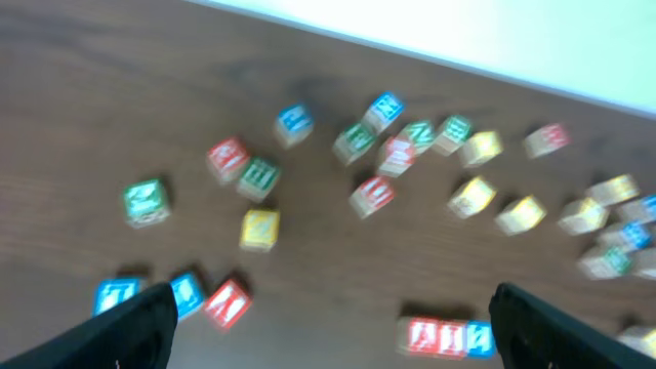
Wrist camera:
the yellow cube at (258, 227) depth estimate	32.0 centimetres.
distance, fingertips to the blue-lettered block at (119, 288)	26.1 centimetres.
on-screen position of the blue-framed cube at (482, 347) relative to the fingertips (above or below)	Below.
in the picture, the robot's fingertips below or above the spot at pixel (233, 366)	Above.
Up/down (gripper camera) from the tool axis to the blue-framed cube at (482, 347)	Down.
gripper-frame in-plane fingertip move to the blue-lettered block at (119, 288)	17.8 centimetres to the left, 12.9 centimetres down.
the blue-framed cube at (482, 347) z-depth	32.9 centimetres.
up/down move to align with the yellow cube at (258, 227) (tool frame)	10.5 centimetres down.
